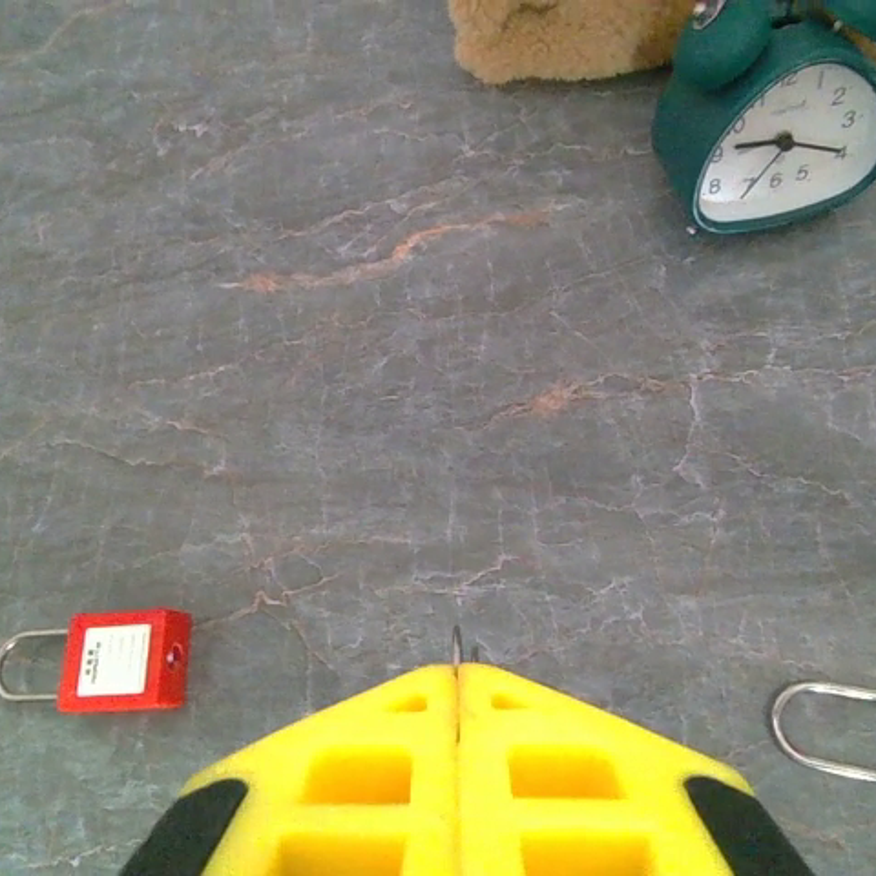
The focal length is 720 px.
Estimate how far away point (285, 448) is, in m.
0.331
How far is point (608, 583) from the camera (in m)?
0.283
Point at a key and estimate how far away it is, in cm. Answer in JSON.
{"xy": [457, 643], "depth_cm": 27.5}
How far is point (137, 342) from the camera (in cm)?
37.0
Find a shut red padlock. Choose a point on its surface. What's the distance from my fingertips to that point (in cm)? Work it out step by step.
Where the fingertips would meet: pixel (464, 700), depth ≈ 9.3 cm
Shut red padlock: pixel (117, 659), depth ≈ 28.7 cm
Ahead = object depth - fingertip depth = 28.7 - 9.3 = 19.4 cm
Right of the fingertips ≈ -14.0 cm
Down from the fingertips ≈ 5.7 cm
Total distance = √(ahead² + right² + down²) = √(19.4² + (-14.0)² + 5.7²) = 24.6 cm
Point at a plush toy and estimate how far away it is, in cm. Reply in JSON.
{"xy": [601, 37], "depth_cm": 33.7}
